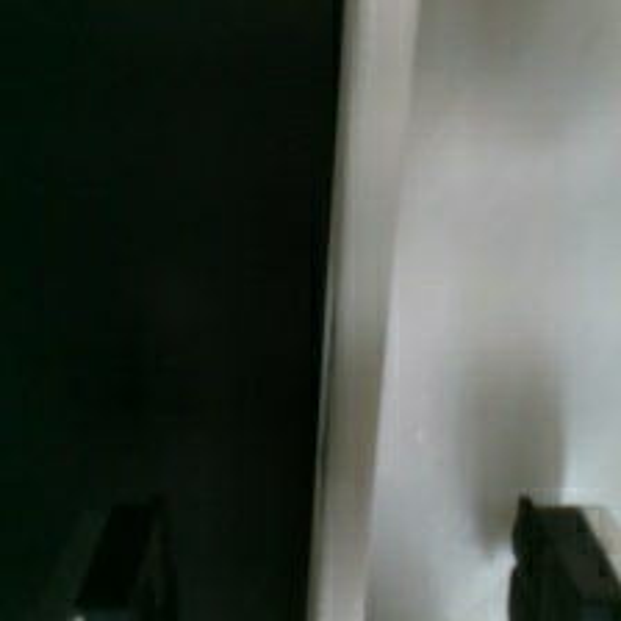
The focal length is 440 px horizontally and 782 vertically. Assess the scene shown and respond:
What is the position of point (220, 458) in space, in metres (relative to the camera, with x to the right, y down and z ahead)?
(-0.020, 0.019, 0.094)

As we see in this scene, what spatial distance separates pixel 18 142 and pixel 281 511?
0.218 ft

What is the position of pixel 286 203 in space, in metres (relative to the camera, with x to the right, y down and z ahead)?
(-0.005, -0.011, 0.084)

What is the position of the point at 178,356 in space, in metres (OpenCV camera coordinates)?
(-0.028, 0.006, 0.090)

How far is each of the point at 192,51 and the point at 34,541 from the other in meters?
0.073

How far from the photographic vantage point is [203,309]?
0.088m

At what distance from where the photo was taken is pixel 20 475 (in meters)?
0.097

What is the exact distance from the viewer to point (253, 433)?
9.3 cm

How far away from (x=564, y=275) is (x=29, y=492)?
0.377 feet

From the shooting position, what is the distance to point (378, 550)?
0.313 feet

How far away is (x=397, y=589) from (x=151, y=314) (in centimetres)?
6.2

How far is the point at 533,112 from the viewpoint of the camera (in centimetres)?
7.9

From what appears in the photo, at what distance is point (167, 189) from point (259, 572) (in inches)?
2.02

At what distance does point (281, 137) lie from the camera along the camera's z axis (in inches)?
3.21

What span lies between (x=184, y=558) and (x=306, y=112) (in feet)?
0.203

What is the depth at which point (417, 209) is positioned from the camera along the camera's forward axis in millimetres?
82

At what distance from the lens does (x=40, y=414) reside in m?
0.094

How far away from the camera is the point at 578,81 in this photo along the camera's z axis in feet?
0.254
